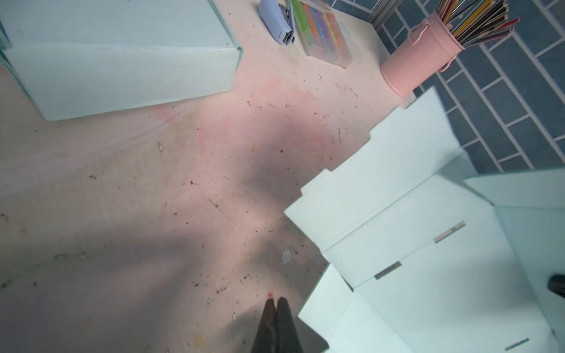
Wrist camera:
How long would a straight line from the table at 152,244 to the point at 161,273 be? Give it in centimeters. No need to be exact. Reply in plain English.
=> A straight line from the table at 152,244 to the point at 161,273 would be 2 cm long.
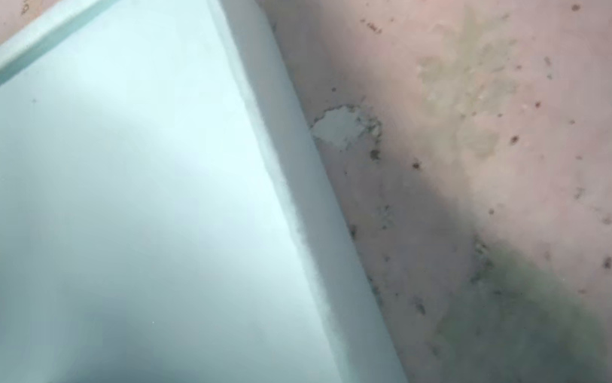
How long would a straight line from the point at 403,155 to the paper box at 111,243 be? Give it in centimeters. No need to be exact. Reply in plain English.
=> A straight line from the point at 403,155 to the paper box at 111,243 would be 7 cm long.
